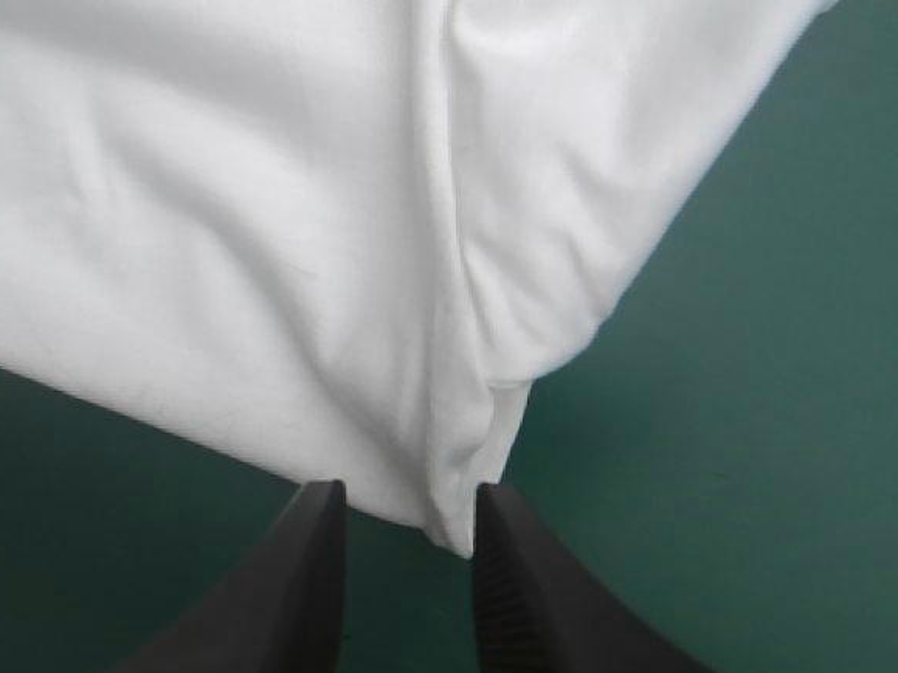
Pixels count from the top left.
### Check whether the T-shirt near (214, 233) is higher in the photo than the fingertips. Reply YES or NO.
YES

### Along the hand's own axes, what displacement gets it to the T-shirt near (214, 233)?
left: 4.8 cm, up: 3.0 cm, forward: 8.4 cm

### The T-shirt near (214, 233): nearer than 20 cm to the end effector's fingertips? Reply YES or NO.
YES

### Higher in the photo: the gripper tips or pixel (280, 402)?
pixel (280, 402)

